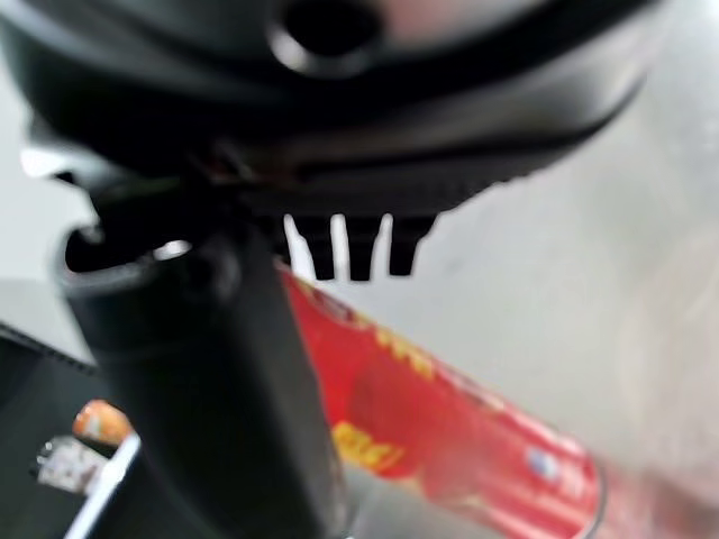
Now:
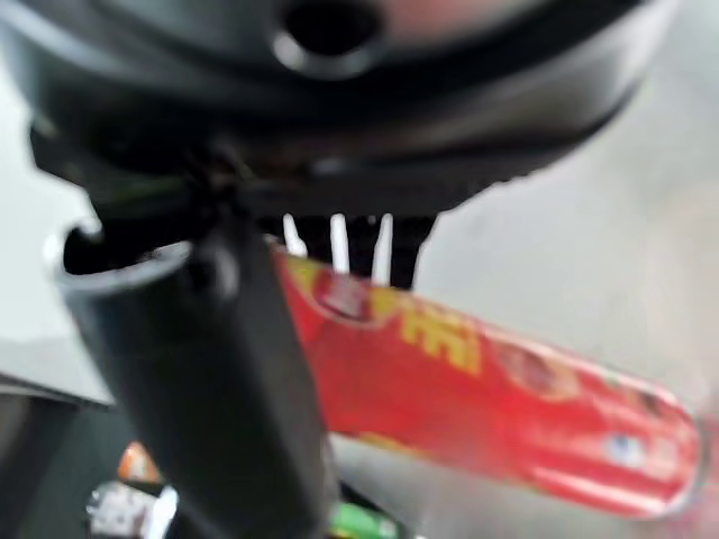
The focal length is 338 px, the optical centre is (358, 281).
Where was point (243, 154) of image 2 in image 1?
on the gripper
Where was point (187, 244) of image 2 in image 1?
on the gripper
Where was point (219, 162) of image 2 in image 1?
on the gripper
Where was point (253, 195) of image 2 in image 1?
on the gripper
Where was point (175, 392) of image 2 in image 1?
on the gripper
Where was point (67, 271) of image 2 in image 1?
on the gripper
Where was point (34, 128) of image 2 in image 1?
on the gripper
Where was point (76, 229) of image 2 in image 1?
on the gripper
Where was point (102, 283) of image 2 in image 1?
on the gripper
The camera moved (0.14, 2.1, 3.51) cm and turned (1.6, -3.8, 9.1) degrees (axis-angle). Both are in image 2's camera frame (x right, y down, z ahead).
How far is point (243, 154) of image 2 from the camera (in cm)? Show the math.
Match in image 1: it moves with the camera, so can't triangulate
Depth: about 5.3 cm
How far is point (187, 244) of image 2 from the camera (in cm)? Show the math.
Match in image 1: it moves with the camera, so can't triangulate
Depth: about 5.9 cm
